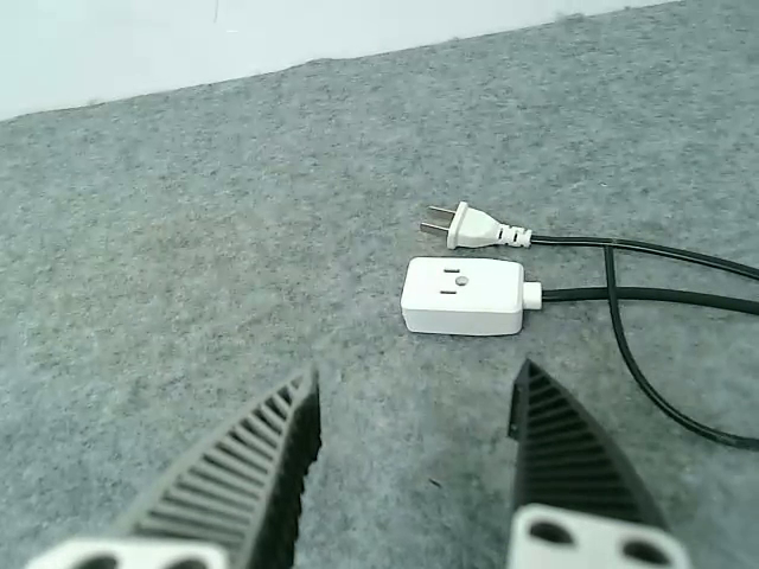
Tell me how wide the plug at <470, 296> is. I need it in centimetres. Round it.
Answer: 3 centimeters
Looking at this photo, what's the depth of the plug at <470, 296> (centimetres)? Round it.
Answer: 22 centimeters
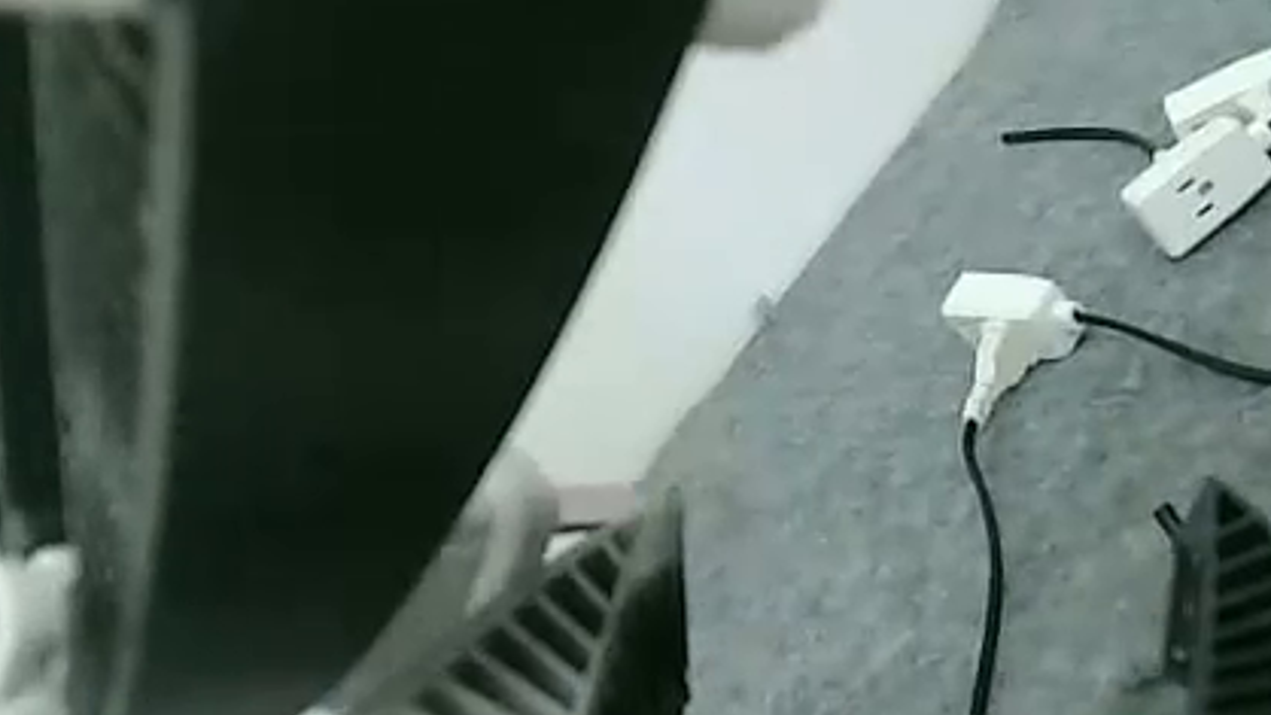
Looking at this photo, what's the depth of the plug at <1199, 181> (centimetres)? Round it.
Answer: 49 centimeters
